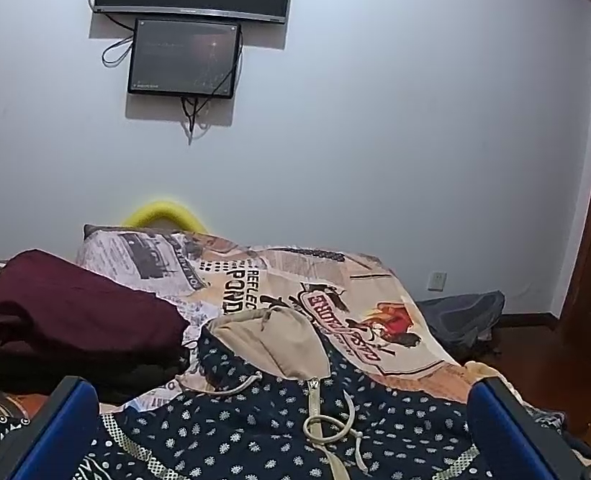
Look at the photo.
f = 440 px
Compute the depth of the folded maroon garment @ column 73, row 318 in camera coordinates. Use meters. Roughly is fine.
0.5

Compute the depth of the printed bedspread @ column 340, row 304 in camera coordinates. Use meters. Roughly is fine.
0.9

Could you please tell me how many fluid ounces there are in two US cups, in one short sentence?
There are 16 US fluid ounces in two US cups.

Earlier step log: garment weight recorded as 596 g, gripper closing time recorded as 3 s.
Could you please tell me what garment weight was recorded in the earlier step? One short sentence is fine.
The recorded garment weight was 596 g.

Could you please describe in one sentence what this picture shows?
A dark hooded garment with a small white pattern is spread out in front of two blue-and-black gripper fingers, with folded dark fabric to the left and screens mounted on a pale wall behind.

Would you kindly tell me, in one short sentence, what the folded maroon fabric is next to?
The folded maroon fabric is next to the patterned hooded garment, on its left.

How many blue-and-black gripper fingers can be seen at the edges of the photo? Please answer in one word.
Two

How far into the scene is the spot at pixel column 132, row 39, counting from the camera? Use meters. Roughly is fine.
1.4

